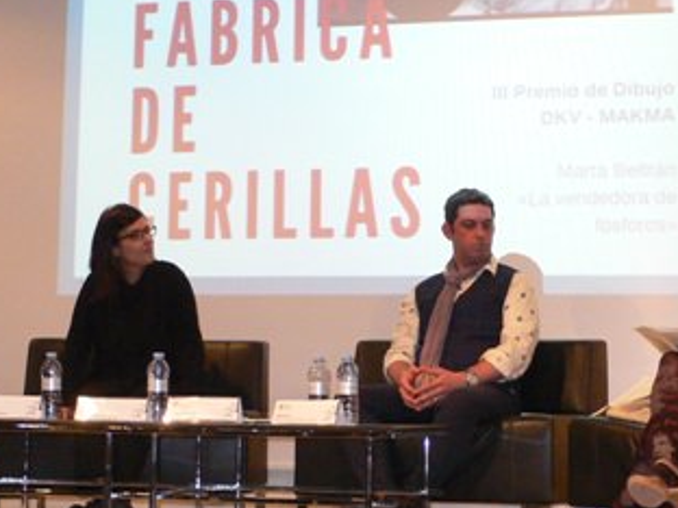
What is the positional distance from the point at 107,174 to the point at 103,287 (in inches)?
51.6

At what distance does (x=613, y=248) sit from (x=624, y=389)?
490 millimetres

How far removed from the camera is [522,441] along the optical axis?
164 inches

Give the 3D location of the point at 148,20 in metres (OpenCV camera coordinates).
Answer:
(-0.70, -0.87, 5.58)

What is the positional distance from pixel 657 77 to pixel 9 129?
2.47 metres

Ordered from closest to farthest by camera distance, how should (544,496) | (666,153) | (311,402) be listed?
(311,402), (544,496), (666,153)

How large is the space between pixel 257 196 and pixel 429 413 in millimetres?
1447

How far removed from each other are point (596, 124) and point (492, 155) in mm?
369

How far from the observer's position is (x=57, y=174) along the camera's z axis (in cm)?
574

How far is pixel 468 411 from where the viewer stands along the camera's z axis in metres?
4.05

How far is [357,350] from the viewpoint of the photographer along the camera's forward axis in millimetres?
4974

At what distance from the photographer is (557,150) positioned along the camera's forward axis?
5.10 metres

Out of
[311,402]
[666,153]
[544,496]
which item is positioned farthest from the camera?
[666,153]

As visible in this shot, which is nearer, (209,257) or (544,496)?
(544,496)

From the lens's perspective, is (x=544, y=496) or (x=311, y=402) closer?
(x=311, y=402)

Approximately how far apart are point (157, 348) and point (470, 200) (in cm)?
99

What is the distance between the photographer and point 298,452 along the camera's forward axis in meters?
4.34

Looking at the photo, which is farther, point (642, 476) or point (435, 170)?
point (435, 170)

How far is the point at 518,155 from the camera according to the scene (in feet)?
16.8

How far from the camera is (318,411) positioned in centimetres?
342

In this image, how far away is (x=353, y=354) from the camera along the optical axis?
529 cm

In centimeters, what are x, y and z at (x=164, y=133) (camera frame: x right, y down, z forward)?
(-64, -44, 551)

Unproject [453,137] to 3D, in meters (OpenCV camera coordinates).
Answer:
(0.39, -0.40, 5.19)
